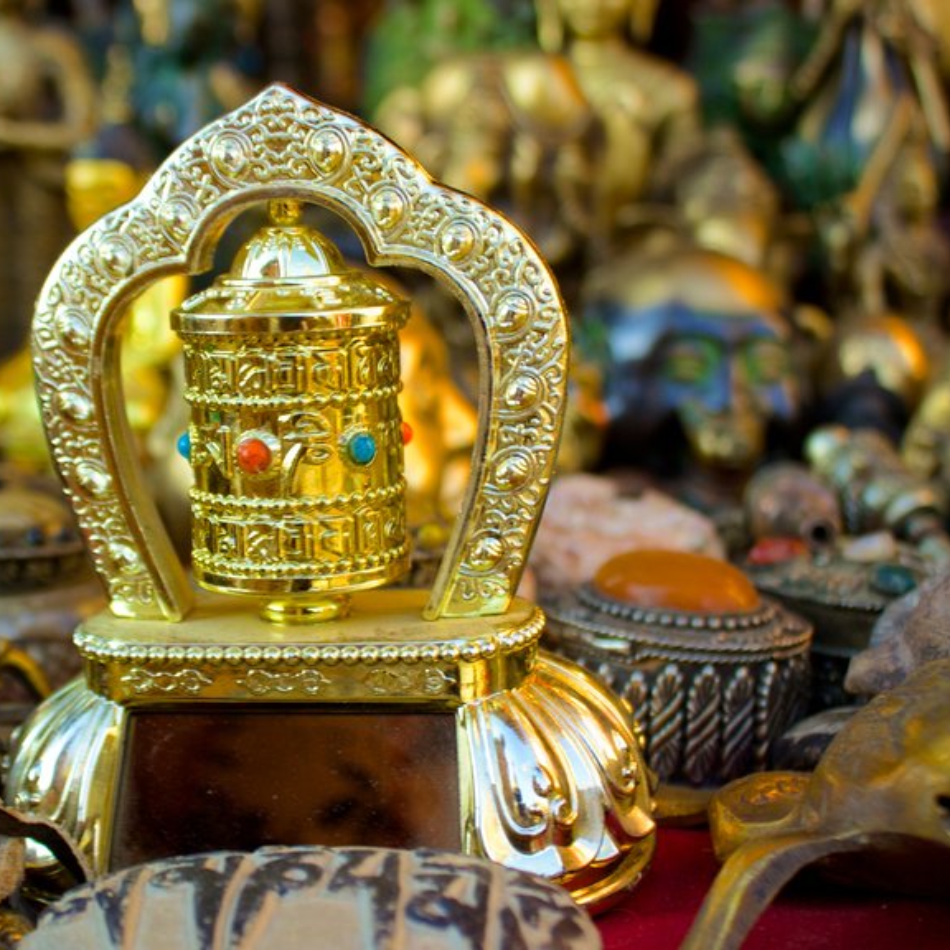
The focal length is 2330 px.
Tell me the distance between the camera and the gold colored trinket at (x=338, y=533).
About 386 mm.

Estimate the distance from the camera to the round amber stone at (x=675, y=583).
About 434 mm.

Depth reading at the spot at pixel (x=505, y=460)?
About 388 mm.

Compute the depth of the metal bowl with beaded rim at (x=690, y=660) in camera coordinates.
About 426 mm.

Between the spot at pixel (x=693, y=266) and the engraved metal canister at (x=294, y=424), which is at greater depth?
The spot at pixel (x=693, y=266).

